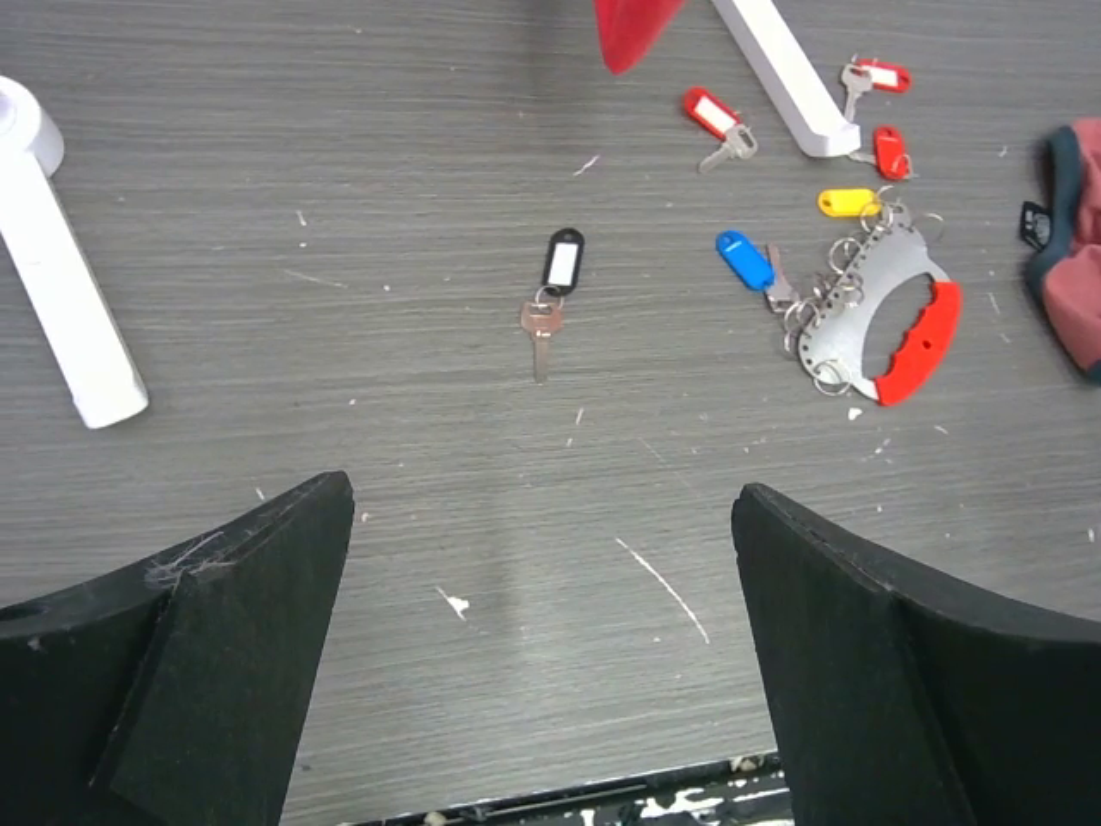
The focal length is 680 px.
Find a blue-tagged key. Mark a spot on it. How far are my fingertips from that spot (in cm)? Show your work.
Where the fingertips would meet: at (540, 492), depth: about 14.9 cm
Blue-tagged key: at (740, 253), depth: about 44.7 cm
Forward = object depth - fingertip depth = 44.7 - 14.9 = 29.8 cm
Right of the fingertips: about 12.8 cm
Down from the fingertips: about -12.5 cm
Total distance = sqrt(forward^2 + right^2 + down^2) = sqrt(29.8^2 + 12.8^2 + (-12.5)^2) = 34.8 cm
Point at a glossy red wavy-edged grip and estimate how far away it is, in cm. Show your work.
Pixel: (922, 351)
Opposite edges: (905, 335), (942, 357)
Apparent span = sqrt((942 - 905)^2 + (357 - 335)^2) = 43 px
Actual span: about 3.0 cm
Depth = focal length * actual span / apparent span = 680 * 3.0 / 43 = 47.4 cm
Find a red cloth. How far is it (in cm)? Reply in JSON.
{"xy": [625, 38], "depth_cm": 33.9}
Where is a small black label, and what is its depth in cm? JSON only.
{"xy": [1034, 215], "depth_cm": 50.6}
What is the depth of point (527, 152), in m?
0.443
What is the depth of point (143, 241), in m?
0.382
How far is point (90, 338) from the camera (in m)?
0.343
